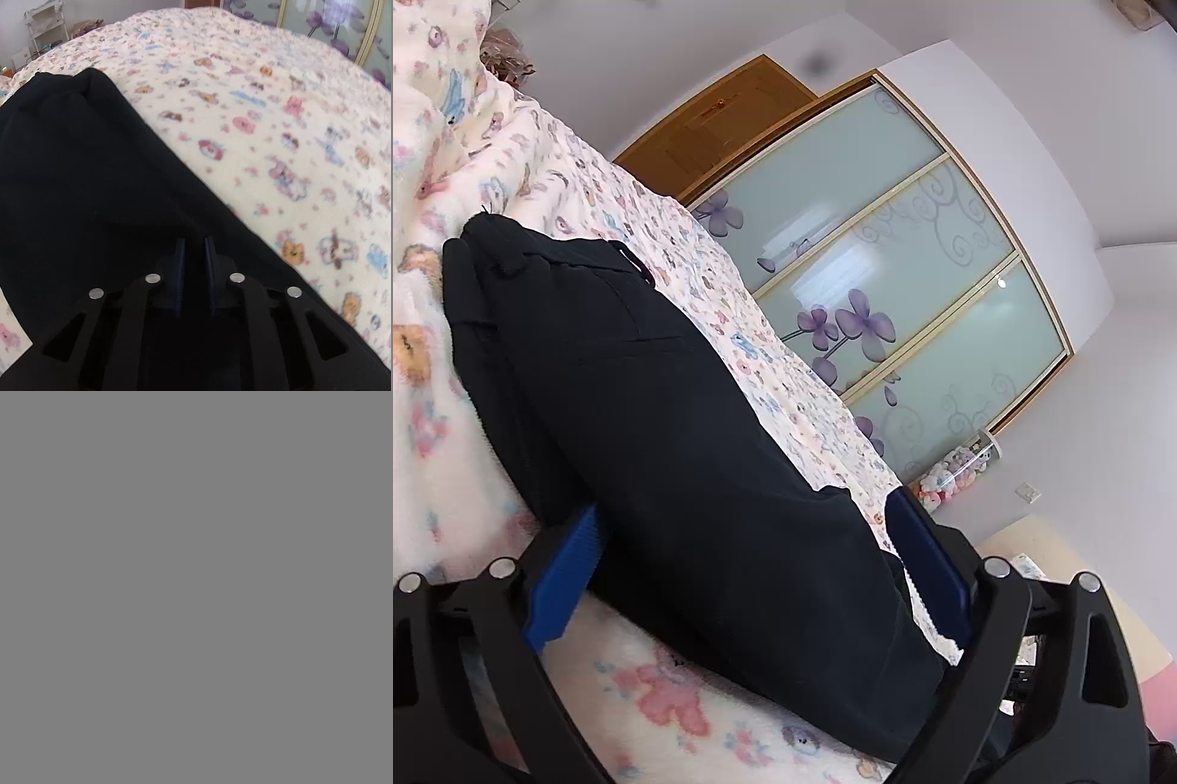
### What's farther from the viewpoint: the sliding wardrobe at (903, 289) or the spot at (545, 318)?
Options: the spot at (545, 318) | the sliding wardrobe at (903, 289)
the sliding wardrobe at (903, 289)

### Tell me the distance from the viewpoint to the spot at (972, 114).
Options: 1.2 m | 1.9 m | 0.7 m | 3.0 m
1.9 m

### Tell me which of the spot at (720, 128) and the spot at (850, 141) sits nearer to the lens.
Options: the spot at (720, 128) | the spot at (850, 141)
the spot at (850, 141)

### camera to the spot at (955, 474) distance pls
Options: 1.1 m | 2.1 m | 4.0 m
2.1 m

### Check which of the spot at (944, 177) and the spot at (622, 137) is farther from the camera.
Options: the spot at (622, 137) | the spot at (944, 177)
the spot at (622, 137)

